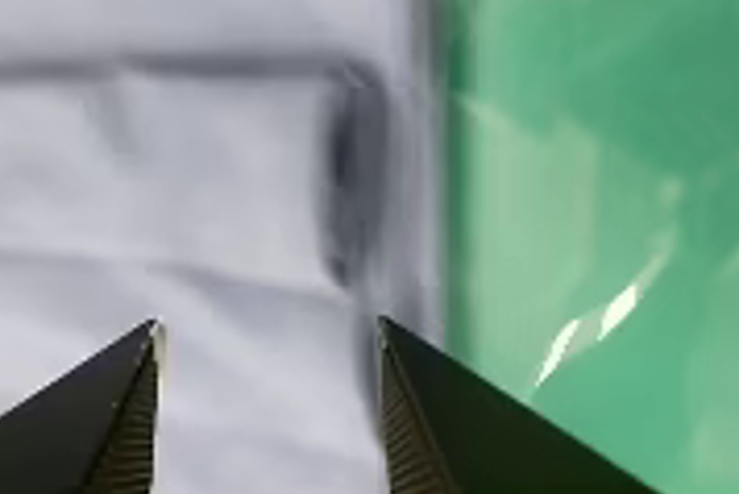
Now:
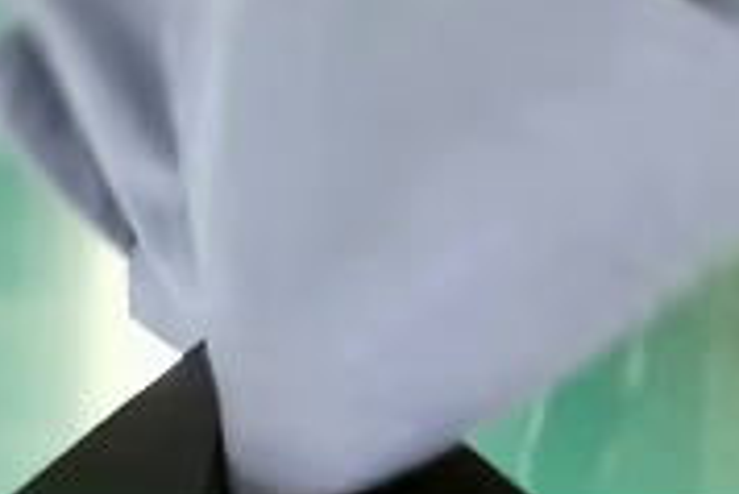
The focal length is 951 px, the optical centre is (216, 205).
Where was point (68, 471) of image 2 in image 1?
on the gripper
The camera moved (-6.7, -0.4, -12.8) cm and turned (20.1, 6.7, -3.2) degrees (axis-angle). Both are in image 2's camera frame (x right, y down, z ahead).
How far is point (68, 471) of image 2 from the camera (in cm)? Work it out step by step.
In image 1: it moves with the camera, so can't triangulate
Depth ≈ 11.1 cm
